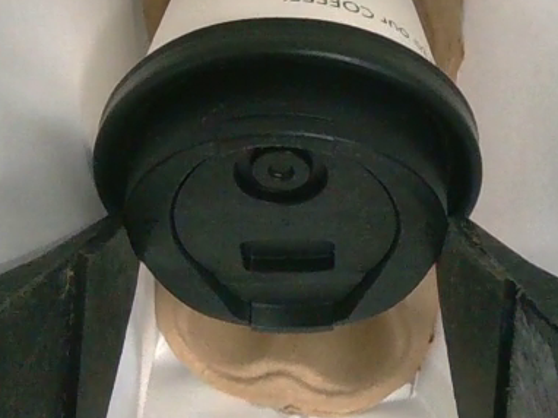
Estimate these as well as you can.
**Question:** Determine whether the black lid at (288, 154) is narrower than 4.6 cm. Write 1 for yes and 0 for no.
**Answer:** 0

